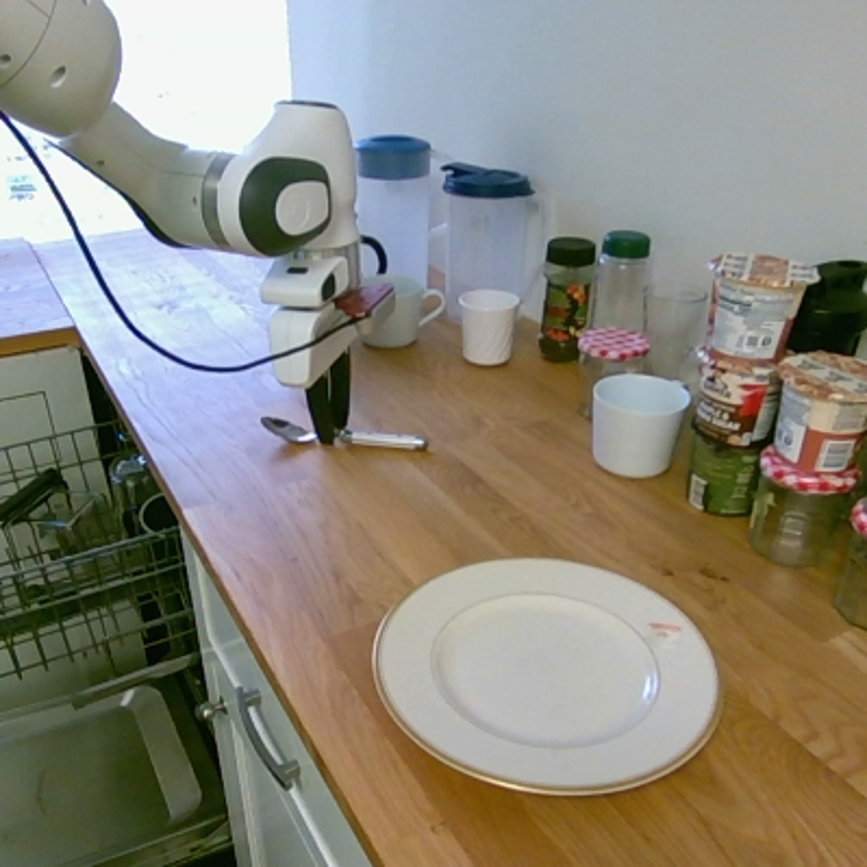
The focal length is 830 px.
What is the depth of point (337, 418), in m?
0.993
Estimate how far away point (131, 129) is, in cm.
72.4
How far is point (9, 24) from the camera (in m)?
0.504
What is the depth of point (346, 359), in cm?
95.0
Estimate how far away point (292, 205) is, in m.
0.739
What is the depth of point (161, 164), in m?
0.762
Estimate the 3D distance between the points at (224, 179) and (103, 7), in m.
0.186
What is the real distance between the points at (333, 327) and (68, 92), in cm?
36.9
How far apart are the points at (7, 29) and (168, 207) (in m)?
0.263
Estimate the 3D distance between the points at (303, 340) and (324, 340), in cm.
5.2
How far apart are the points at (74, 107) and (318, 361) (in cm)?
33.9
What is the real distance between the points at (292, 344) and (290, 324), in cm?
1.9
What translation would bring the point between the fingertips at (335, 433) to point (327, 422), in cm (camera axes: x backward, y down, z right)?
5.0, -0.7, -0.5
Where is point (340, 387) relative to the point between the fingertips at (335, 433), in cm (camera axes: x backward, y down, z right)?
0.4, -5.3, 0.5
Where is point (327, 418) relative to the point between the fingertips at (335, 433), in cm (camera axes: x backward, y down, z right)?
5.4, -1.1, -0.5
